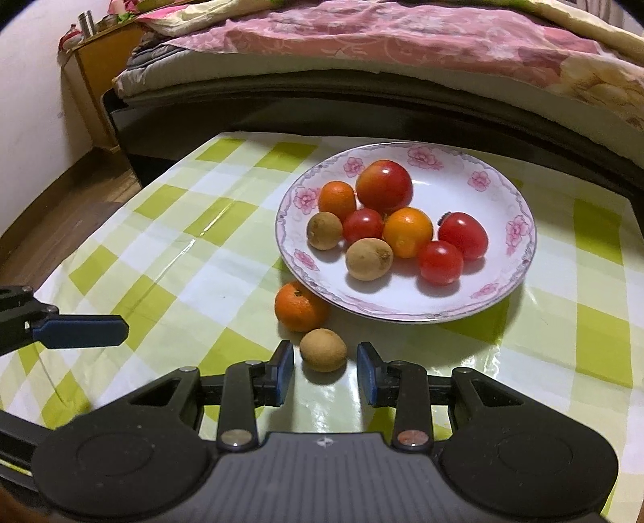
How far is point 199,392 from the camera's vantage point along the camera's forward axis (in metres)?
0.08

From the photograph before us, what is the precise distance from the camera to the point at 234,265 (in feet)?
0.75

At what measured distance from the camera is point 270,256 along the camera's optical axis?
0.748 ft

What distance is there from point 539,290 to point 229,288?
8.88 inches

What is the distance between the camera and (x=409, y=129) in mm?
272

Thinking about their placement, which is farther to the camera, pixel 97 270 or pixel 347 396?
pixel 97 270

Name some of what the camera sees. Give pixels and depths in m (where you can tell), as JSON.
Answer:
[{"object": "white floral plate", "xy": [499, 193], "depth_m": 0.197}, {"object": "brown longan", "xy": [323, 349], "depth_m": 0.156}, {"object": "wooden nightstand", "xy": [96, 81]}]

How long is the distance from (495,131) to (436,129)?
6.0 centimetres

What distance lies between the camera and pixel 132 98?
54.0 cm

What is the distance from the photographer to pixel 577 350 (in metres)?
0.14

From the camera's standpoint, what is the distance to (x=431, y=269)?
0.560ft

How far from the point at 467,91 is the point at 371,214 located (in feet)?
0.54

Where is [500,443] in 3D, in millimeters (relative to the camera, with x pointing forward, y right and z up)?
(48, 37, -35)

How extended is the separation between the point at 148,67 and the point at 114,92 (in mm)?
281

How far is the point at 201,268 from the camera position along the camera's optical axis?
232 mm

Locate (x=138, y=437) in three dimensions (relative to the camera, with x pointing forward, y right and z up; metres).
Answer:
(0.048, -0.040, -0.034)

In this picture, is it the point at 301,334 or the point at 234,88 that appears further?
the point at 234,88

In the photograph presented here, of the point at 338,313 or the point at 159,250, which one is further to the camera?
the point at 159,250
